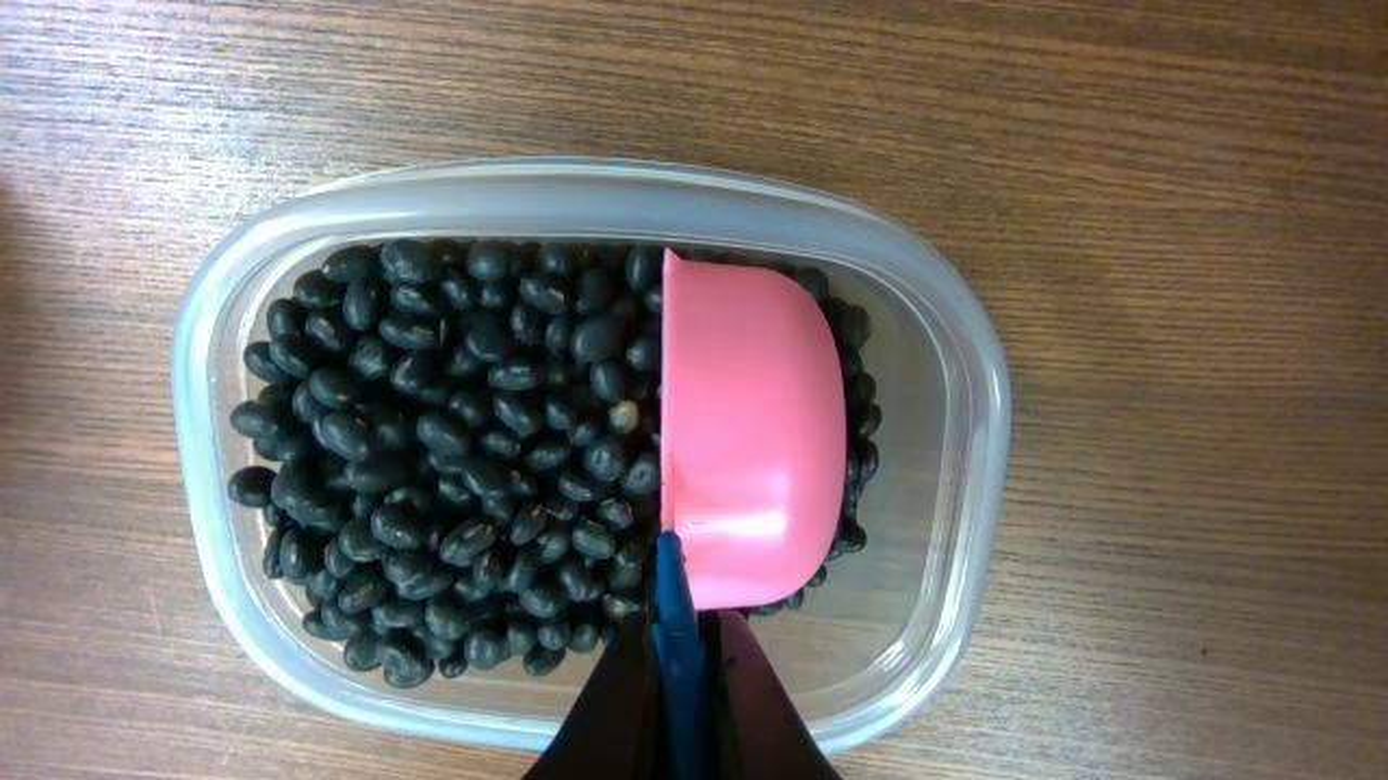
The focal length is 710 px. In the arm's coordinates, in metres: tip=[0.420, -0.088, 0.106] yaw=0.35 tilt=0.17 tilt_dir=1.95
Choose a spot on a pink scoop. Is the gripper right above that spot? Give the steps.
Pink scoop: at (753, 425)
Spot straight below the gripper: (687, 548)
Error right in the picture ≈ 0.011 m
Error up in the picture ≈ 0.021 m
Picture right, in the arm's axes = (cos(yaw), sin(yaw)) = (cos(0.35), sin(0.35)) = (0.939, 0.343)
Picture up, in the arm's axes = (-sin(yaw), cos(yaw)) = (-0.343, 0.939)
Move = error right × picture right + error up × picture up = 0.011 × (0.939, 0.343) + 0.021 × (-0.343, 0.939) = (0.003, 0.023) m
New position = tip + move = (0.420, -0.088) + (0.003, 0.023) = (0.423, -0.065) m
Length of the move = √(0.003² + 0.023²) = 0.023 m
Lined up (within 0.02 m)? 0.023 ≥ 0.02, so no
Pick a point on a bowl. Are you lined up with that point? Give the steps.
Bowl: at (859, 627)
Spot straight below the gripper: (687, 548)
Error right in the picture ≈ 0.055 m
Error up in the picture ≈ -0.072 m
Picture right, in the arm's axes = (cos(yaw), sin(yaw)) = (cos(0.35), sin(0.35)) = (0.939, 0.343)
Picture up, in the arm's axes = (-sin(yaw), cos(yaw)) = (-0.343, 0.939)
Move = error right × picture right + error up × picture up = 0.055 × (0.939, 0.343) + (-0.072) × (-0.343, 0.939) = (0.076, -0.049) m
New position = tip + move = (0.420, -0.088) + (0.076, -0.049) = (0.496, -0.137) m
Length of the move = √(0.076² + (-0.049)²) = 0.090 m
Lined up (within 0.02 m)? 0.090 ≥ 0.02, so no
